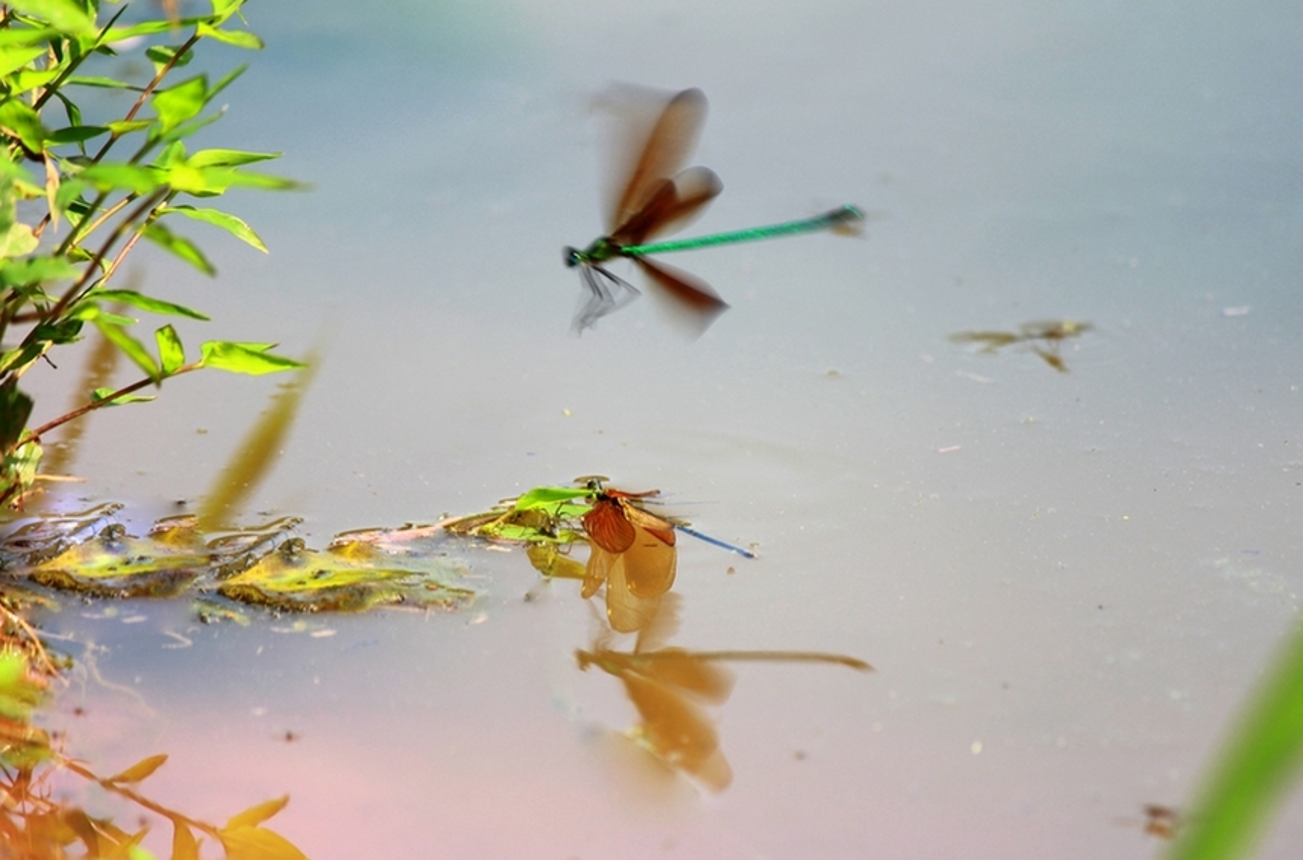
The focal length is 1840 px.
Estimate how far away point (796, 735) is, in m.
0.24
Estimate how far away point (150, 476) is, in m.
0.30
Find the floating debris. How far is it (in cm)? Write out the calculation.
Location: (1031, 336)
Opposite edges: (951, 341), (1093, 327)
Size in the image = sqrt((1093 - 951)^2 + (341 - 327)^2) = 143 px
True size: about 2.7 cm
Depth = focal length * true size / size in the image = 1840 * 2.7 / 143 = 34.7 cm
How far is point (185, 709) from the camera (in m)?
0.24
